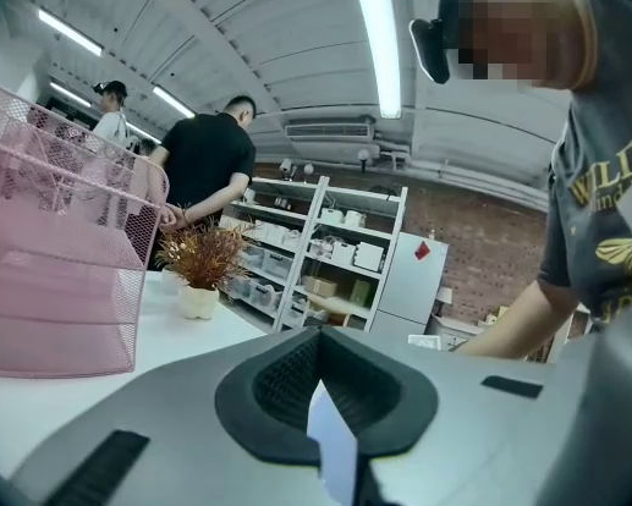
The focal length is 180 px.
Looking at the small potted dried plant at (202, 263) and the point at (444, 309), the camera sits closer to the small potted dried plant at (202, 263).
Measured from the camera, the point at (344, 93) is 1.73 m away.
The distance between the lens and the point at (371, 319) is 1.88 m.
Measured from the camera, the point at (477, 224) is 2.06 m away.
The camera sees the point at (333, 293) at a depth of 2.17 m.
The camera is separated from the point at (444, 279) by 2.16 m.
